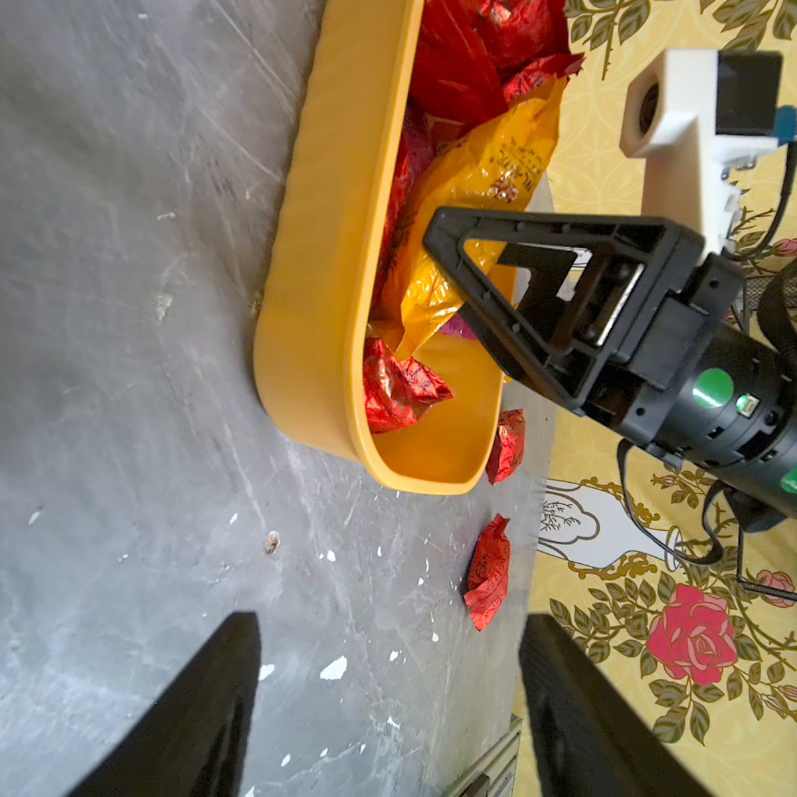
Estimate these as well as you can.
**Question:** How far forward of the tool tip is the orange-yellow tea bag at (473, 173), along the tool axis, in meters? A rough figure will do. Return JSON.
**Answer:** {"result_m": 0.13}

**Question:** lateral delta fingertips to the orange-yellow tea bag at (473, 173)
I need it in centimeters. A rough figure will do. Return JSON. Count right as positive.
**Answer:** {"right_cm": 4}

